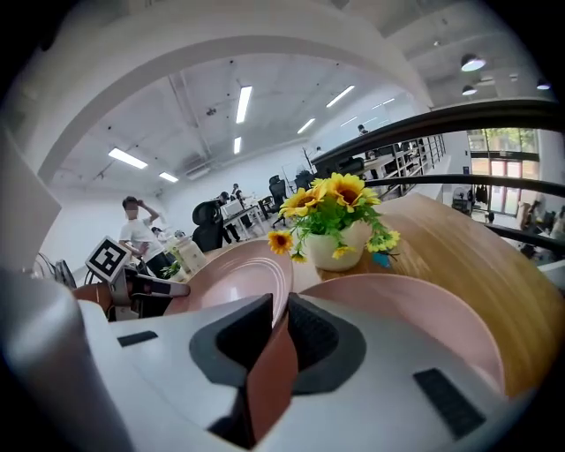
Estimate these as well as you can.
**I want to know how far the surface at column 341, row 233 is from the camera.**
The depth of the surface at column 341, row 233 is 0.20m.

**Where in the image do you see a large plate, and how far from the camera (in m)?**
column 234, row 282, 0.20m

